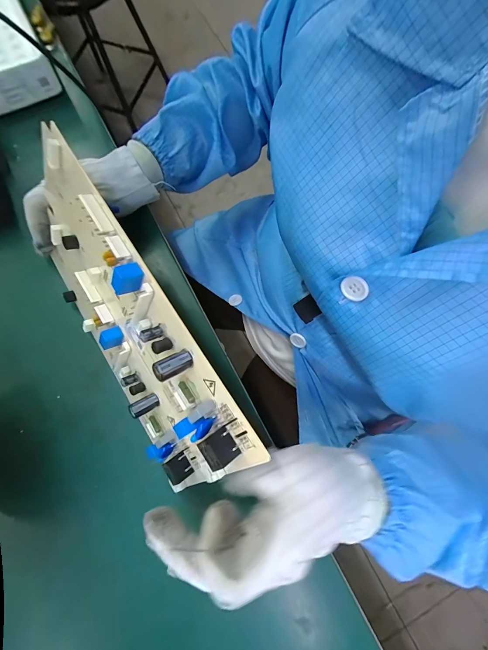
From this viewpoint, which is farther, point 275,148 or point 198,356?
point 275,148

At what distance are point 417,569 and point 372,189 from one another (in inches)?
10.21

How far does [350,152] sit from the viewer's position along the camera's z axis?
0.641ft

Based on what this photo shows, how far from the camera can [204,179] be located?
35.1 cm

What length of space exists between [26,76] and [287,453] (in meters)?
0.522

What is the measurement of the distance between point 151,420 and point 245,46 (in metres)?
0.401

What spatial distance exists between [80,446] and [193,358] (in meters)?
0.198

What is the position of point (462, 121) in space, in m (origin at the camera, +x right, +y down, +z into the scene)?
(0.109, -0.102, 0.144)

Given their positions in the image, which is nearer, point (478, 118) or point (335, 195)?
point (478, 118)

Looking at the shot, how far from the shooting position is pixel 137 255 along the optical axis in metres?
0.186

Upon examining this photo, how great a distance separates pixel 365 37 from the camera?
0.528 feet

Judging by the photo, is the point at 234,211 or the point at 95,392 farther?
the point at 234,211

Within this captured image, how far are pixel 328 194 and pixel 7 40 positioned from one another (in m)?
0.518

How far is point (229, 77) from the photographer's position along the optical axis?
0.317 meters

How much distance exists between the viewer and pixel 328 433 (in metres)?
0.415

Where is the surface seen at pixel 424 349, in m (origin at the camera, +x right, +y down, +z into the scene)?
(0.115, 0.016, 0.185)

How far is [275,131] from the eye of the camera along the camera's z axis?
227 mm

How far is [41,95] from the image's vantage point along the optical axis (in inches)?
15.31

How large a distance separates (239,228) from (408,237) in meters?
0.298

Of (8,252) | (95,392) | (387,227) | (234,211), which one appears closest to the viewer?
(387,227)

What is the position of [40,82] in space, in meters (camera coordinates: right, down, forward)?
(-0.263, -0.315, 0.376)

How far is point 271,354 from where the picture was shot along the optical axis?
40.9 cm

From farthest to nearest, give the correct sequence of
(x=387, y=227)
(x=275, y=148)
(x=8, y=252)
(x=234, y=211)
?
(x=234, y=211), (x=8, y=252), (x=275, y=148), (x=387, y=227)
